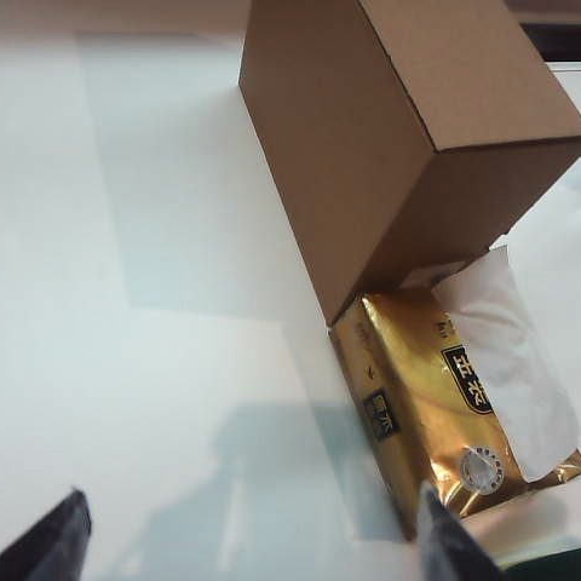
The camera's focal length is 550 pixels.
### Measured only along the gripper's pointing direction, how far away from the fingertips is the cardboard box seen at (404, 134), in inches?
about 7.4 in

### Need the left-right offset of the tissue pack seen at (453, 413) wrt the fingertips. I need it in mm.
right by 87 mm

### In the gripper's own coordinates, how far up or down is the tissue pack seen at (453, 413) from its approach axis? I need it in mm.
down by 122 mm

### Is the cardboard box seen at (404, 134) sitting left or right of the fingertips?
right

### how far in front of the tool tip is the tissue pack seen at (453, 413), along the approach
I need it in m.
about 0.164 m

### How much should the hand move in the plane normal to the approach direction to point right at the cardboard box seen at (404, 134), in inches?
right by 2.1 in; up by 0.8 in

